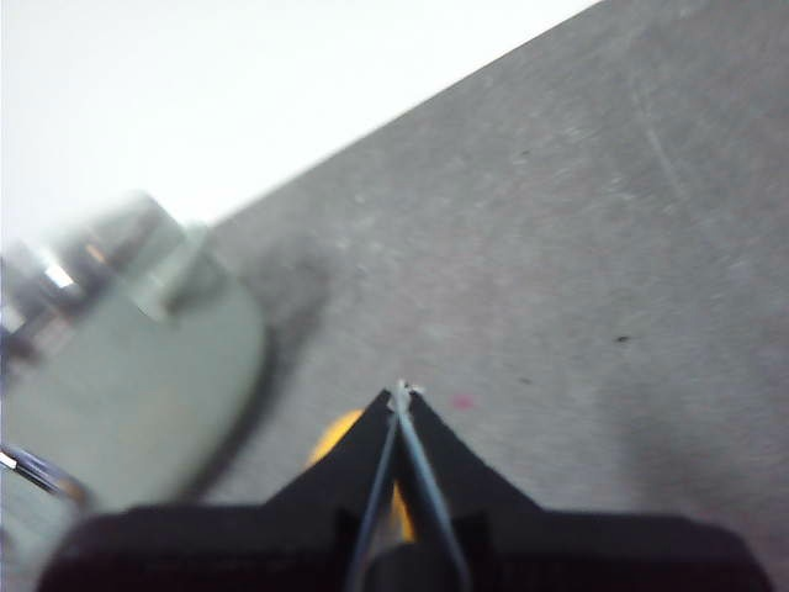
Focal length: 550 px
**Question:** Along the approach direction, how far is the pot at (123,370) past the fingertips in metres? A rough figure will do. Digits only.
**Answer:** 0.17

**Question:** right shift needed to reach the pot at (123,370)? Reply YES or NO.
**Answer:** NO

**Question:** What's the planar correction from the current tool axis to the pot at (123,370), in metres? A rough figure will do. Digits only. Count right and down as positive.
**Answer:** [-0.16, 0.08]

